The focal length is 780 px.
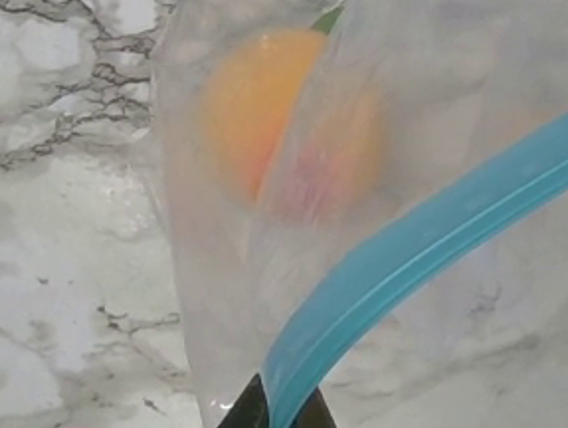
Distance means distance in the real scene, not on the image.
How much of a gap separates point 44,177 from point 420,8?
200 mm

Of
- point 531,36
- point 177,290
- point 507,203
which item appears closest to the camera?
point 507,203

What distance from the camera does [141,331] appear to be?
1.291ft

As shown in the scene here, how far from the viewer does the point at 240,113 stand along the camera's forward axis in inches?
14.85

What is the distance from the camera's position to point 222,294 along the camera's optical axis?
0.39 metres

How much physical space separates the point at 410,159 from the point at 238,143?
0.270 feet

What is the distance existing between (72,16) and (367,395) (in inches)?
9.21

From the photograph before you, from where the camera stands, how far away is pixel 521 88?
36.7 centimetres

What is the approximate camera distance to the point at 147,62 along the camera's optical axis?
0.39 meters

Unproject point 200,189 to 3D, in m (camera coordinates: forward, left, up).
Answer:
(0.384, 0.040, 0.011)

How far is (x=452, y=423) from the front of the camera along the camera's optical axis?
37.6 cm

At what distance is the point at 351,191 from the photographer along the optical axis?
37.0 cm

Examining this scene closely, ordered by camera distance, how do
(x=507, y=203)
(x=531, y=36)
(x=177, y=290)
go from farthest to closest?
1. (x=177, y=290)
2. (x=531, y=36)
3. (x=507, y=203)

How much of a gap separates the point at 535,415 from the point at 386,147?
5.92 inches

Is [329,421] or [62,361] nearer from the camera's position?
[329,421]

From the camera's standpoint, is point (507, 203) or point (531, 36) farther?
point (531, 36)

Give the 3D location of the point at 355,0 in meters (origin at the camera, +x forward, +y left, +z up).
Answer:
(0.372, -0.034, 0.099)

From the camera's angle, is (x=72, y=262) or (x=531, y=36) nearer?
(x=531, y=36)

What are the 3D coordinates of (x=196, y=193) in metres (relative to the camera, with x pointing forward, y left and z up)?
(0.384, 0.042, 0.009)

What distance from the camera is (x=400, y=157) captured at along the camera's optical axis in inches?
14.58

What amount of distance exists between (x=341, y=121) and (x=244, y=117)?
4.6 cm

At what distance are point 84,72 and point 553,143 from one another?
317 millimetres

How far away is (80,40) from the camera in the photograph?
0.39m
